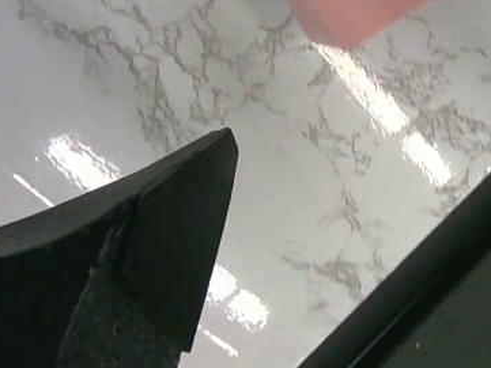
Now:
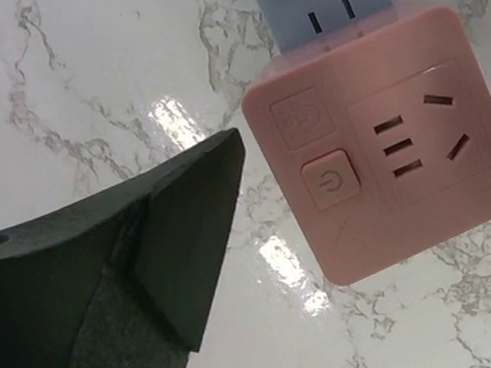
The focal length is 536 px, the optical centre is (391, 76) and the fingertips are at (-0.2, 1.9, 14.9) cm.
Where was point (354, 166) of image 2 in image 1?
out of view
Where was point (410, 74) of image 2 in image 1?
out of view
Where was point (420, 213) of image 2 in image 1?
out of view
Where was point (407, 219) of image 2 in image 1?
out of view
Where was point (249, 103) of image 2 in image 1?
out of view
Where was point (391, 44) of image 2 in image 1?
out of view
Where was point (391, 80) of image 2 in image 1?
out of view
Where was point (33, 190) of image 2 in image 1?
[47, 78]
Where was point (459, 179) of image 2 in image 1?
out of view
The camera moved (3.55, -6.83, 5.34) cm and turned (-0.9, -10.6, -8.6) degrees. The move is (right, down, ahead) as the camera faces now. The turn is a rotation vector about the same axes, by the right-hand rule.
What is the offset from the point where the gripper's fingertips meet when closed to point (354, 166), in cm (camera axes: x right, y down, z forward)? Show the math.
In image 1: out of view, so can't triangulate
Estimated depth ≈ 13.5 cm
Right of the camera = (x - centre x) * depth / focal length = (354 - 391) * 13.5 / 536 = -0.9 cm
Down from the camera = (y - centre y) * depth / focal length = (166 - 76) * 13.5 / 536 = 2.3 cm
Offset = (right, down, depth) - fingertips = (-0.9, 2.3, 13.5) - (-0.2, 1.9, 14.9) = (-0.7, 0.4, -1.4) cm
Between the fingers? yes
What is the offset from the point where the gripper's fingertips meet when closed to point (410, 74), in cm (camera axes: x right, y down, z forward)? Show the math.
In image 1: out of view, so can't triangulate
Estimated depth ≈ 13.4 cm
Right of the camera = (x - centre x) * depth / focal length = (410 - 391) * 13.4 / 536 = 0.5 cm
Down from the camera = (y - centre y) * depth / focal length = (74 - 76) * 13.4 / 536 = -0.1 cm
Offset = (right, down, depth) - fingertips = (0.5, -0.1, 13.4) - (-0.2, 1.9, 14.9) = (0.7, -2.0, -1.5) cm
Between the fingers? no
